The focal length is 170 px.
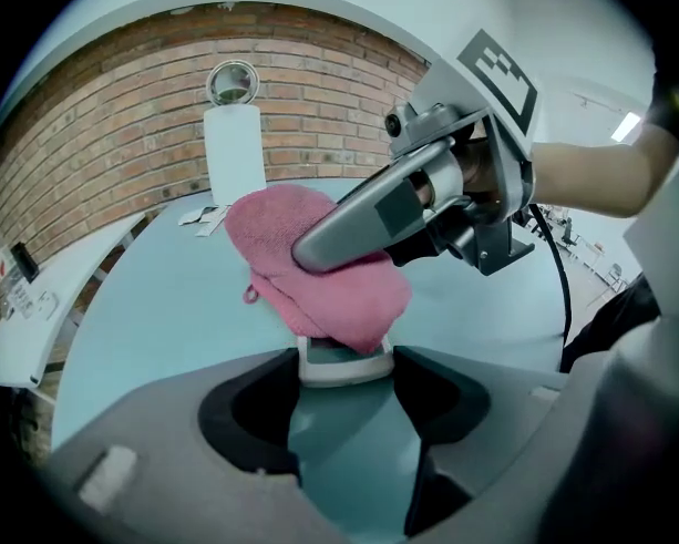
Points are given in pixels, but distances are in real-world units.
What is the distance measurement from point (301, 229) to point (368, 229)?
4.7cm

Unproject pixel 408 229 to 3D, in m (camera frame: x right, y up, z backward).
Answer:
(0.041, 0.025, -0.094)

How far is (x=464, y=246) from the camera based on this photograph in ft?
0.352

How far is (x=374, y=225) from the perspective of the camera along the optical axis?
0.095m

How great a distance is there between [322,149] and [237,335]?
68.9 cm

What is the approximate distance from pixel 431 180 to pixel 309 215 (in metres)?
0.084

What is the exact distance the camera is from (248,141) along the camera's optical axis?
278mm

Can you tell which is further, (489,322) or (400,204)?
(489,322)

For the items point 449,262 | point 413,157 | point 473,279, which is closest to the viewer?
point 413,157

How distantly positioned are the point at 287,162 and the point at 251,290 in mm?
583

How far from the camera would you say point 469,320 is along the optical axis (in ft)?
0.416

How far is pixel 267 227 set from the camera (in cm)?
11.3

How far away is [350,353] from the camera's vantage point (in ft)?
0.300

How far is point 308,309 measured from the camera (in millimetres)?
107

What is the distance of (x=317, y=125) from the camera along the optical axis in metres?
0.495

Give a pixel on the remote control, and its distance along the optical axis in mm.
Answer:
(345,367), 68 mm

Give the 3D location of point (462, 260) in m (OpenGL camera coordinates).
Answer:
(0.171, 0.014, -0.200)

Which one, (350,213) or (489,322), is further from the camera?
(489,322)
